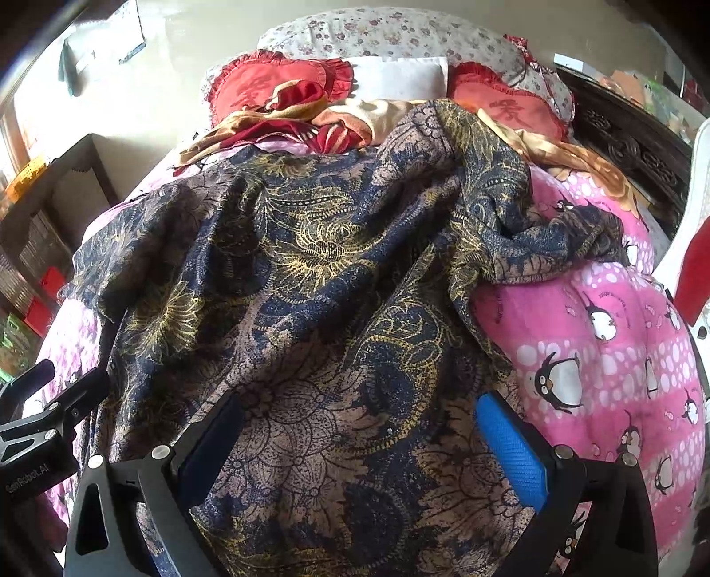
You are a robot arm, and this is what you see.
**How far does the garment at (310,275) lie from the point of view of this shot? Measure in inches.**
It's roughly 8.7 inches from the lens.

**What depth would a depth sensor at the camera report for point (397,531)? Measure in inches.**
Roughly 4.7 inches.

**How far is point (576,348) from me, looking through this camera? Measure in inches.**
Looks like 6.7 inches.

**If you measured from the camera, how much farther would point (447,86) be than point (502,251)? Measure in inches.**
It's 15.1 inches deeper.

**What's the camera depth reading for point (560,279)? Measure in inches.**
Roughly 7.7 inches.

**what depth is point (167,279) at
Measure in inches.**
The camera is 8.5 inches from point (167,279).

